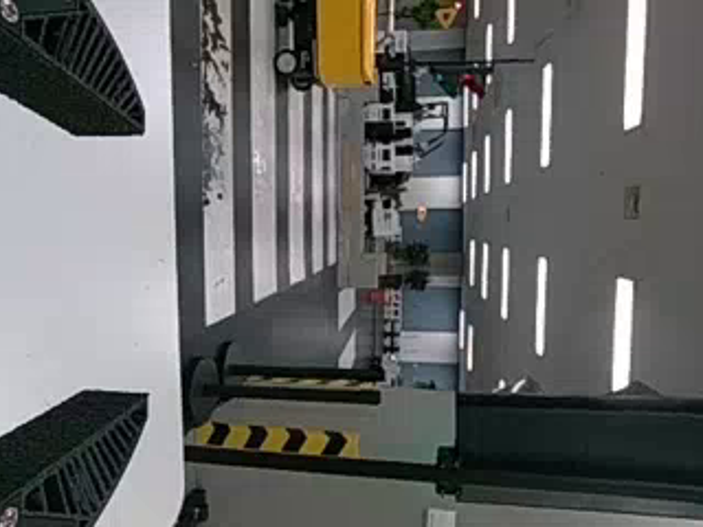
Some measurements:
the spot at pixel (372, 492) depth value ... 219 cm
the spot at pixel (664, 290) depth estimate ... 328 cm
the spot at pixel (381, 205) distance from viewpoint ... 903 cm
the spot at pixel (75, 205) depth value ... 39 cm
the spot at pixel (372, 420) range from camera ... 238 cm
